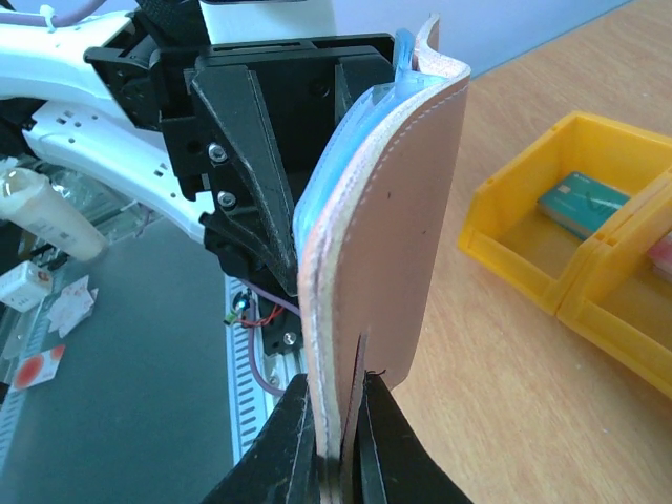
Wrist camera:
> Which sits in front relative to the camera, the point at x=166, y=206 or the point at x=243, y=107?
The point at x=243, y=107, by the look of it.
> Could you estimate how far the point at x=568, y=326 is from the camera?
About 0.345 m from the camera.
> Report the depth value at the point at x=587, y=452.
Somewhere near 0.311 m.
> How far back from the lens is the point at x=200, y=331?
0.537 m.
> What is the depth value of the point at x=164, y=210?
0.413 m.
